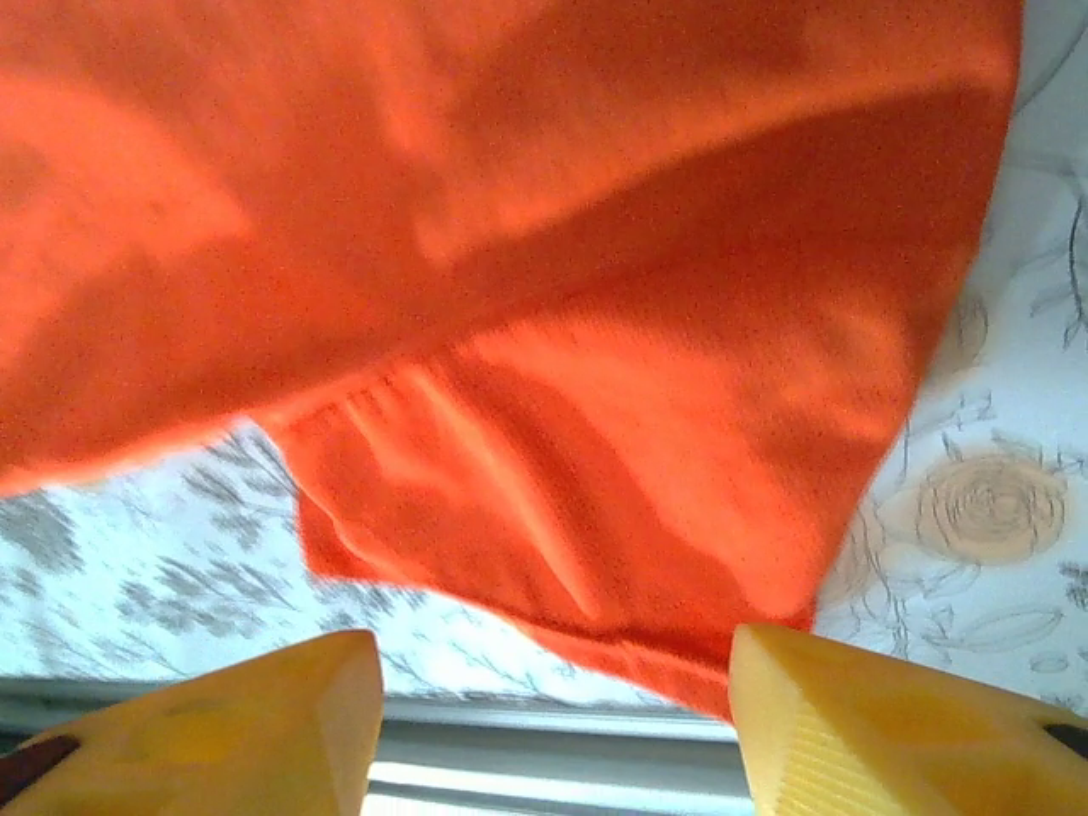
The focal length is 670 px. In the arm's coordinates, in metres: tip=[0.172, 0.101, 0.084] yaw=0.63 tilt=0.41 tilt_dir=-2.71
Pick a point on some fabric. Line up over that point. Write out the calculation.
Fabric: at (575, 289)
Where the gripper would land: (671, 462)
Error right in the picture ≈ -0.024 m
Error up in the picture ≈ 0.038 m
Picture right, in the arm's axes = (cos(yaw), sin(yaw)) = (cos(0.63), sin(0.63)) = (0.808, 0.589)
Picture up, in the arm's axes = (-sin(yaw), cos(yaw)) = (-0.589, 0.808)
Move = error right * picture right + error up * picture up = -0.024 * (0.808, 0.589) + 0.038 * (-0.589, 0.808) = (-0.042, 0.017) m
Goal = tip + move = (0.172, 0.101) + (-0.042, 0.017) = (0.130, 0.118) m
Length of the move = sqrt((-0.042)^2 + 0.017^2) = 0.045 m
Lined up to begin with (within 0.02 m)? 0.045 >= 0.02, so no
